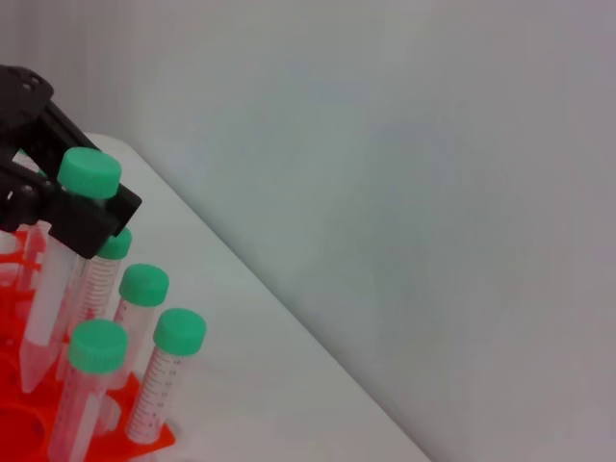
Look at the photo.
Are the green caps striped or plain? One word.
Plain
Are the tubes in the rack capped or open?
The tubes that can be seen in the rack are capped.
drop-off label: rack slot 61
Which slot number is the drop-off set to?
The drop-off is set to rack slot 61.
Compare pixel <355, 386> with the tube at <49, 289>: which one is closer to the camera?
the tube at <49, 289>
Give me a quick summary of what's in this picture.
A black gripper is holding a green-capped tube over a red rack with more green-capped tubes, on a white surface next to a plain pale grey area.
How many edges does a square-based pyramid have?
A square-based pyramid has eight edges.
